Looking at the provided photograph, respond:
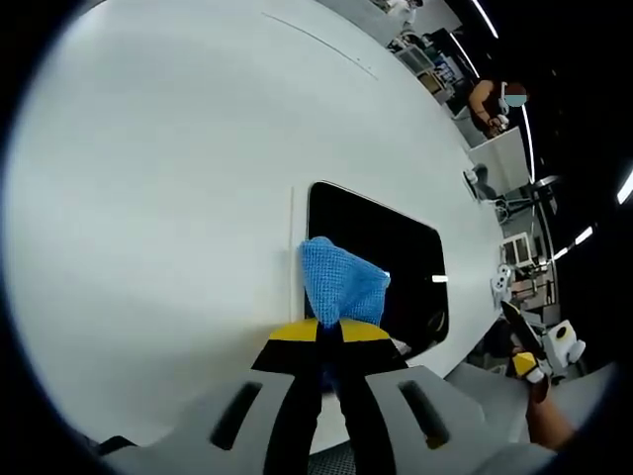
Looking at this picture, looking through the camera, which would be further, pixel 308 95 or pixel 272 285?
pixel 308 95

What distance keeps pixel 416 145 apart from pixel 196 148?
37.9 centimetres

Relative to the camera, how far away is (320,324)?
11.0 cm

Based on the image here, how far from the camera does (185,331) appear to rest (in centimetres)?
9.0

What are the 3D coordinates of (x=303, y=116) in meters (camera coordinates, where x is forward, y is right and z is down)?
(0.191, -0.023, -0.120)

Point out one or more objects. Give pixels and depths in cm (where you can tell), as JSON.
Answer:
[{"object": "blue cleaning cloth", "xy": [339, 285], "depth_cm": 12.2}, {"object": "dark rectangular mirror", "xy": [391, 265]}]

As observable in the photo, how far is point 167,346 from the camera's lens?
0.261 ft

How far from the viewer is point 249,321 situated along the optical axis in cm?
11.4

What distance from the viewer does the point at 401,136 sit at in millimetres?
323

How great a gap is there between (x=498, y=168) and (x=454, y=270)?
1268 millimetres

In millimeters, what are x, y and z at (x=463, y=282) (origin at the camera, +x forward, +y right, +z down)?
(329, 263, 94)

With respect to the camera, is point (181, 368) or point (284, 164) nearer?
point (181, 368)

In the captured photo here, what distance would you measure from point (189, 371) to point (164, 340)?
23mm

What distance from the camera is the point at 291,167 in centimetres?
16.3

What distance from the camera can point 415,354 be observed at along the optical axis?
0.620 ft

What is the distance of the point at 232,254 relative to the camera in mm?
119

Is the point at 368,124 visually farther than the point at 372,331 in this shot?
Yes

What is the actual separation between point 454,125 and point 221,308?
1.565 m
